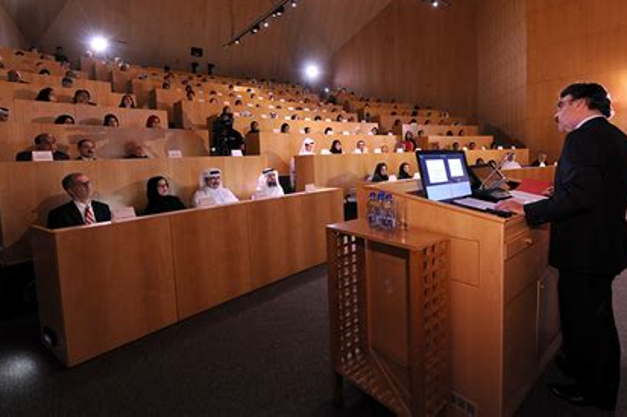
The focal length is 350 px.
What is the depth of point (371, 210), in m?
1.577
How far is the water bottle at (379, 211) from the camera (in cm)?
153.6
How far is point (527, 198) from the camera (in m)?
1.544
